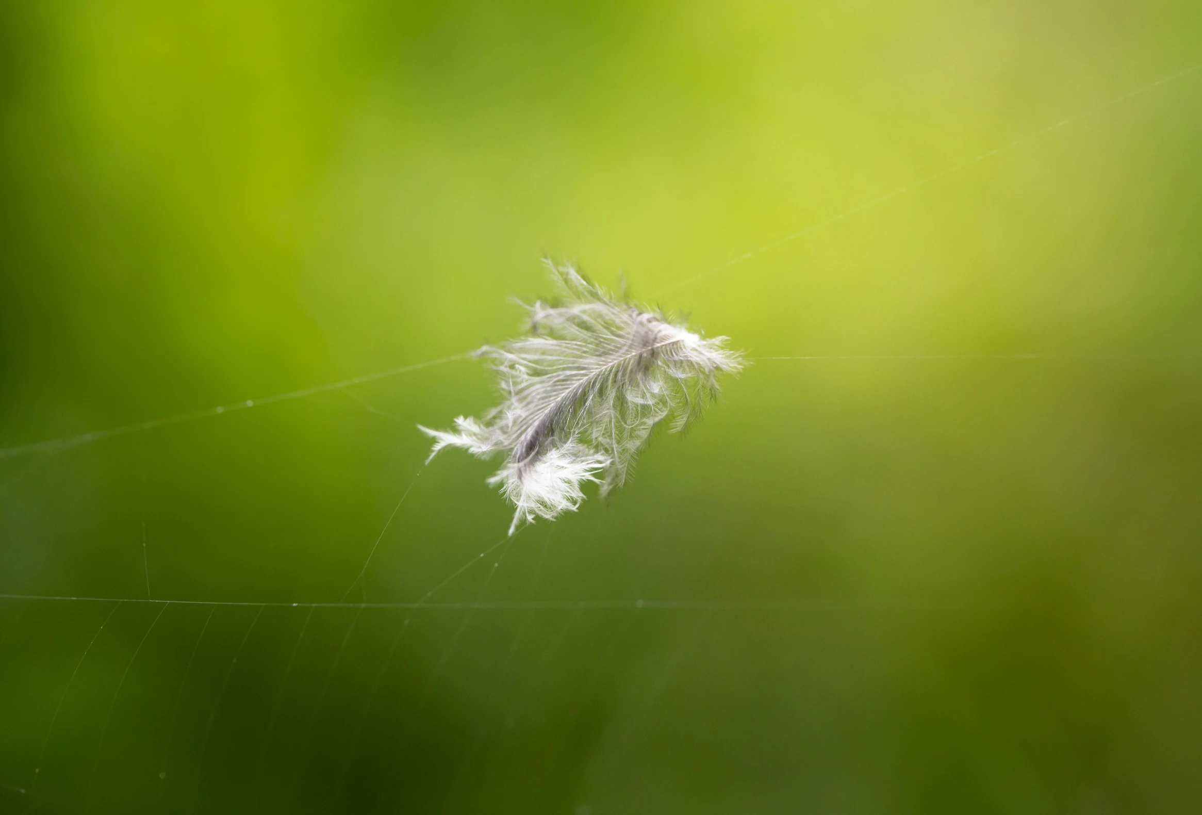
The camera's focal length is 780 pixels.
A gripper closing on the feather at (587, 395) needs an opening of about 0.017 m.
